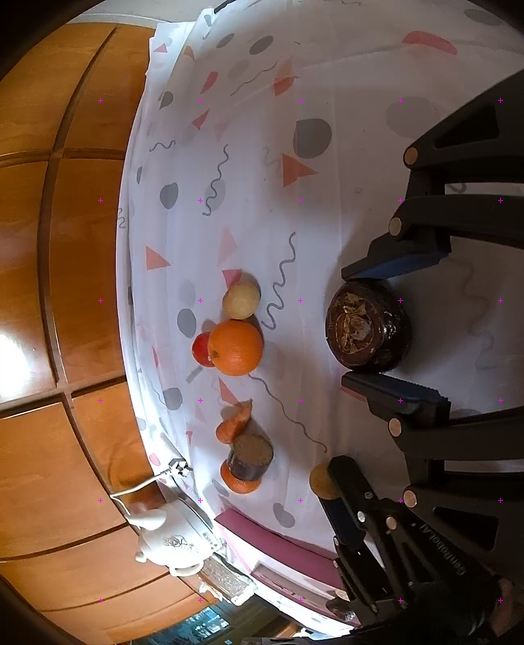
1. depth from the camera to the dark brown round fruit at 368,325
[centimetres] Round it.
10
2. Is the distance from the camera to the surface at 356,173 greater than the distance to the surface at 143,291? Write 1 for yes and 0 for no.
0
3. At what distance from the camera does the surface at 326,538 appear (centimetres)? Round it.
16
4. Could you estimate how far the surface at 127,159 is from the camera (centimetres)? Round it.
27
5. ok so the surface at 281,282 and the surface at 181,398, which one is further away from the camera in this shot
surface at 181,398
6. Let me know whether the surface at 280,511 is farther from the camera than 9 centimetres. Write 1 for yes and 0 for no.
1
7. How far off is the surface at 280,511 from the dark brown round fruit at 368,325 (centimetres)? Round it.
21
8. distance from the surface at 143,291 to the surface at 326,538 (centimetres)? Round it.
36
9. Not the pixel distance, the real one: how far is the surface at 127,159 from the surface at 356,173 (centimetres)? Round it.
38
